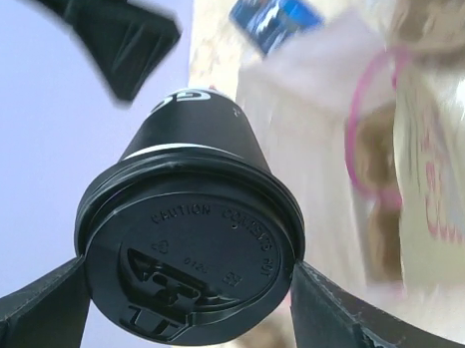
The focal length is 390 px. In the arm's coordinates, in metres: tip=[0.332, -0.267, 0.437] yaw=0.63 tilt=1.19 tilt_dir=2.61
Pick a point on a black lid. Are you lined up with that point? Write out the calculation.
Black lid: pixel (190, 234)
Where the gripper would land, going straight down: (189, 267)
Gap right in the image: about 0.016 m
Gap up in the image: about 0.010 m
Image right, in the arm's axes = (cos(yaw), sin(yaw)) = (cos(0.63), sin(0.63)) = (0.808, 0.589)
Image up, in the arm's axes = (-sin(yaw), cos(yaw)) = (-0.589, 0.808)
Move = gap right * image right + gap up * image up = 0.016 * (0.808, 0.589) + 0.010 * (-0.589, 0.808) = (0.007, 0.018) m
New position = tip + move = (0.332, -0.267) + (0.007, 0.018) = (0.339, -0.249) m
Distance to move = sqrt(0.007^2 + 0.018^2) = 0.019 m
Lined up (within 0.02 m)? 0.019 < 0.02, so yes
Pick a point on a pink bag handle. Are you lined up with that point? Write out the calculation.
Pink bag handle: pixel (389, 197)
Where the gripper would land, going straight down: (189, 267)
Gap right in the image: about -0.055 m, ignoring height (the point only appears right of the landing spot because of the viewpoint)
Gap up in the image: about 0.091 m
Image right, in the arm's axes = (cos(yaw), sin(yaw)) = (cos(0.63), sin(0.63)) = (0.808, 0.589)
Image up, in the arm's axes = (-sin(yaw), cos(yaw)) = (-0.589, 0.808)
Move = gap right * image right + gap up * image up = -0.055 * (0.808, 0.589) + 0.091 * (-0.589, 0.808) = (-0.098, 0.041) m
New position = tip + move = (0.332, -0.267) + (-0.098, 0.041) = (0.234, -0.226) m
Distance to move = sqrt((-0.098)^2 + 0.041^2) = 0.106 m
Lined up (within 0.02 m)? 0.106 >= 0.02, so no
